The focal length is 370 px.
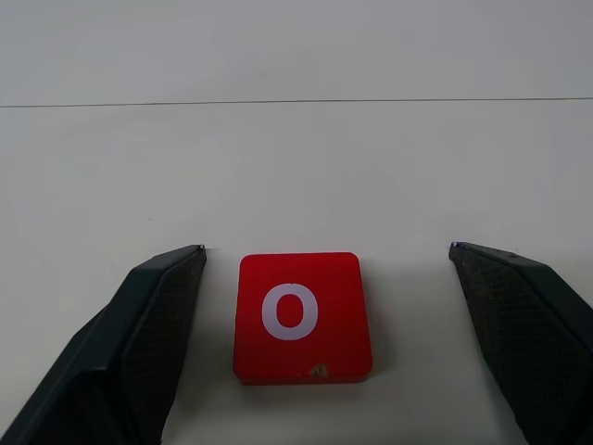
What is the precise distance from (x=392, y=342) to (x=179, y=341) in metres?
0.056

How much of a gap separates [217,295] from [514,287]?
7.5 centimetres

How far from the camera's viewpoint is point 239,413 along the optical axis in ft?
0.298

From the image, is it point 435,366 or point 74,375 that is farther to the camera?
point 435,366

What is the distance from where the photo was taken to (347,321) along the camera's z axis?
9.0cm

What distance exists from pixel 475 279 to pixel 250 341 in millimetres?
55

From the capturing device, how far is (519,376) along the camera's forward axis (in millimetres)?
71

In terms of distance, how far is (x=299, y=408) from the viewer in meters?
0.092

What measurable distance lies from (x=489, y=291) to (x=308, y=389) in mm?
50

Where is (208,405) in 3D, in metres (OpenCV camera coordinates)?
(-0.020, 0.046, 0.091)

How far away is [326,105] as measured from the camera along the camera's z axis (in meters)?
0.165

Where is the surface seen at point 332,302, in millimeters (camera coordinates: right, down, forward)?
(11, 20, 93)

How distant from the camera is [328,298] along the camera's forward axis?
0.093 metres

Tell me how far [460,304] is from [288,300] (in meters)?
0.050

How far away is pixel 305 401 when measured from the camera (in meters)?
0.093

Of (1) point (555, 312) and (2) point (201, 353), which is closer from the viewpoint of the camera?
(1) point (555, 312)

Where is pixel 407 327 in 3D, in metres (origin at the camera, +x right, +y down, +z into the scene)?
(0.032, 0.029, 0.101)

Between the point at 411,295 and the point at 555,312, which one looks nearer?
the point at 555,312

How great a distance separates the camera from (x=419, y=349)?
0.320ft

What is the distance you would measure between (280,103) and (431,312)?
0.366 feet

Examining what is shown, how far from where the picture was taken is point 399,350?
9.8 centimetres
